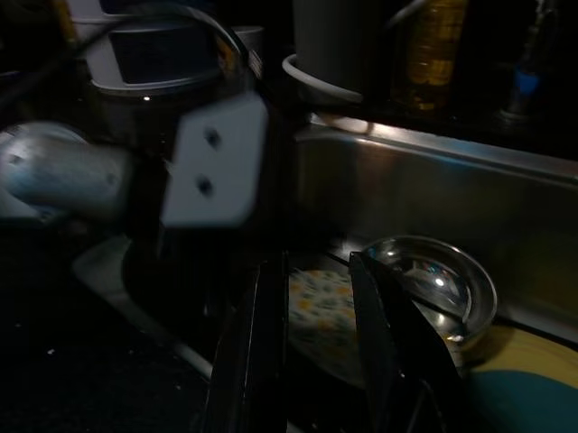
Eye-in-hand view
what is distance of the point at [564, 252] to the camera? 15.8 inches.
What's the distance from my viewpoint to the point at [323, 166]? 20.4 inches.
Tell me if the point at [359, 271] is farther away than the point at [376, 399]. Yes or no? Yes.
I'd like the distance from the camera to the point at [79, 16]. 21.3 inches.
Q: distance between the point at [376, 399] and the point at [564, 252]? 17.4 inches.
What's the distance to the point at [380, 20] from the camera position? 18.6 inches.
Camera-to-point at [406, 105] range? 20.0 inches.
